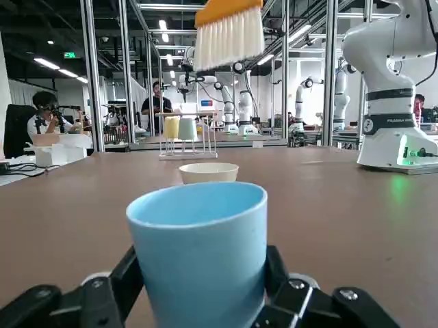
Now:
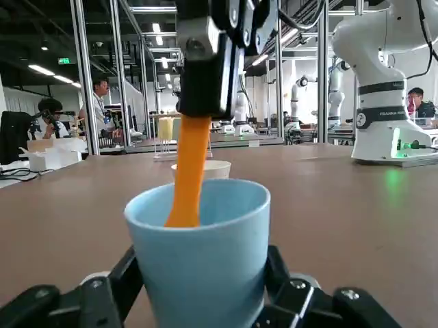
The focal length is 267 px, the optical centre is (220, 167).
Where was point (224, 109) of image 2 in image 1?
moved
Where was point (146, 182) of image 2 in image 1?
[152, 182]
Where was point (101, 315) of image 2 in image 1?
on the gripper
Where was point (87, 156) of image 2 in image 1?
[92, 153]
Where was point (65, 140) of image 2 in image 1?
[70, 136]
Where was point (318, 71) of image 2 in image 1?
[325, 75]
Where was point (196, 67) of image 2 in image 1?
moved
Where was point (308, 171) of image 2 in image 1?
[314, 175]
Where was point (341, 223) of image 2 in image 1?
[349, 232]
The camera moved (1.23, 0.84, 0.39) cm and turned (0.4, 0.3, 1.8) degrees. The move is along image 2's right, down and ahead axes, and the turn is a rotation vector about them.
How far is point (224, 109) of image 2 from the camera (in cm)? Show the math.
Same point in image 1: it moved, so can't triangulate
Depth by eye: about 12.9 cm
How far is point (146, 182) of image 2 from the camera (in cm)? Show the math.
Same point in image 1: (152, 182)
Lens distortion: small
Without the rotation = (152, 182) rotated by (-0.4, -0.3, -1.8) degrees = (151, 186)
Parallax in x = 151 - 146 = 5 px, too small to triangulate
Depth by eye: about 61.9 cm
